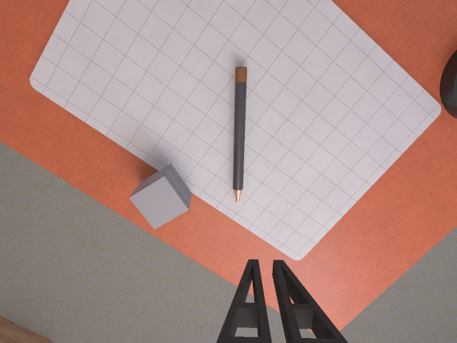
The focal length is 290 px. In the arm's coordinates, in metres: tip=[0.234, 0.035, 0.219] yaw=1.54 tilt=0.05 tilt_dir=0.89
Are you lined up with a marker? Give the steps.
Marker: at (239, 130)
Spot straight below the gripper: (232, 134)
Offset right in the picture ≈ 0.006 m
Offset up in the picture ≈ 0.006 m
Picture right, in the arm's axes = (cos(yaw), sin(yaw)) = (cos(1.54), sin(1.54)) = (0.031, 1.000)
Picture up, in the arm's axes = (-sin(yaw), cos(yaw)) = (-1.000, 0.031)
Move = offset right × picture right + offset up × picture up = 0.006 × (0.031, 1.000) + 0.006 × (-1.000, 0.031) = (-0.006, 0.006) m
New position = tip + move = (0.234, 0.035) + (-0.006, 0.006) = (0.228, 0.041) m
Distance to move = √((-0.006)² + 0.006²) = 0.008 m
Lined up (within 0.02 m)? 0.008 < 0.02, so yes
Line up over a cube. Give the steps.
Cube: at (162, 196)
Spot straight below the gripper: (232, 134)
Offset right in the picture ≈ -0.070 m
Offset up in the picture ≈ -0.054 m
Picture right, in the arm's axes = (cos(yaw), sin(yaw)) = (cos(1.54), sin(1.54)) = (0.031, 1.000)
Picture up, in the arm's axes = (-sin(yaw), cos(yaw)) = (-1.000, 0.031)
Move = offset right × picture right + offset up × picture up = -0.070 × (0.031, 1.000) + (-0.054) × (-1.000, 0.031) = (0.052, -0.072) m
New position = tip + move = (0.234, 0.035) + (0.052, -0.072) = (0.286, -0.037) m
Distance to move = √(0.052² + (-0.072)²) = 0.089 m
Lined up before moving (within 0.02 m)? 0.089 ≥ 0.02, so no
